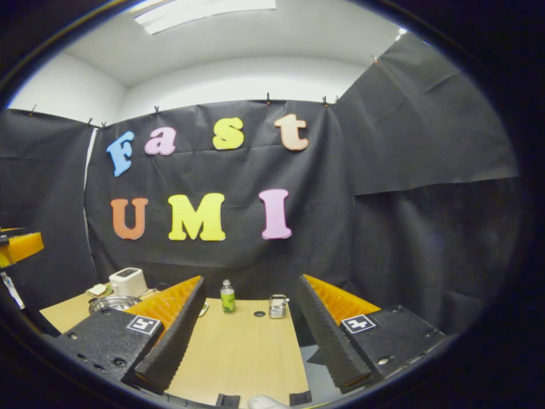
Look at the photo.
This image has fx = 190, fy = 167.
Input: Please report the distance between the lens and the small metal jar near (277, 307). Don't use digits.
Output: sixty-eight centimetres
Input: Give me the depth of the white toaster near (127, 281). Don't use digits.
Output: sixty-one centimetres
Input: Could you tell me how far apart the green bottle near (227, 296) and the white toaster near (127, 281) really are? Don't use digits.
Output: fifty-three centimetres
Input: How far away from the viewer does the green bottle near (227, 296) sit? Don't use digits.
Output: sixty-eight centimetres
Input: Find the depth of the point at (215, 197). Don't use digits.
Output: one hundred three centimetres
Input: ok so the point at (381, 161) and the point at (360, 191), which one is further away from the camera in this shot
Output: the point at (360, 191)
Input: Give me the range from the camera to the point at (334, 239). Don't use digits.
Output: one hundred centimetres
